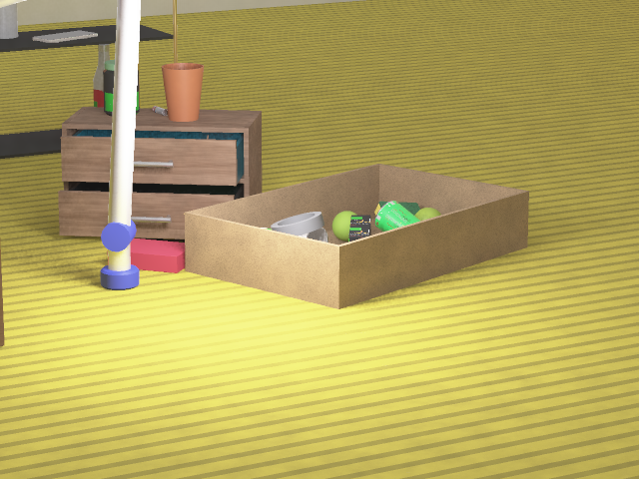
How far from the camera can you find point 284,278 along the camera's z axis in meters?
3.719

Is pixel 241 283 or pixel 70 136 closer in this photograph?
pixel 241 283

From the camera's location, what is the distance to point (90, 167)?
411.4cm

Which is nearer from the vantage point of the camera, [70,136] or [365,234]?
[365,234]

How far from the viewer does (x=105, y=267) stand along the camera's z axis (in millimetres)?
3787

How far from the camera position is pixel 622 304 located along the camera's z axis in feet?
12.049

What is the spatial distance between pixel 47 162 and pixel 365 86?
4.407 feet

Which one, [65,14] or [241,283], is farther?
[65,14]

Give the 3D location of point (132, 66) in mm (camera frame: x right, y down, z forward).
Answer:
(-348, -322, 3667)

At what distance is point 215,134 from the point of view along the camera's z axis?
4269mm

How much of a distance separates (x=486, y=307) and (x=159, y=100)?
7.332 feet

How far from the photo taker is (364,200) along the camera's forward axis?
4.273 m

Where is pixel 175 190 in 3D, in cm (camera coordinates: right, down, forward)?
(-31.3, -10.7, 427.3)

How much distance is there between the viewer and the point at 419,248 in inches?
149.52

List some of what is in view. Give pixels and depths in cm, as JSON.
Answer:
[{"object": "cup", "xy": [183, 90], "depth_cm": 417.3}]

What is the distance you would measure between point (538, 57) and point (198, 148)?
257.6 centimetres

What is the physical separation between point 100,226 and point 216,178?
262 mm

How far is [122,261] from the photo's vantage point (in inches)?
148.09
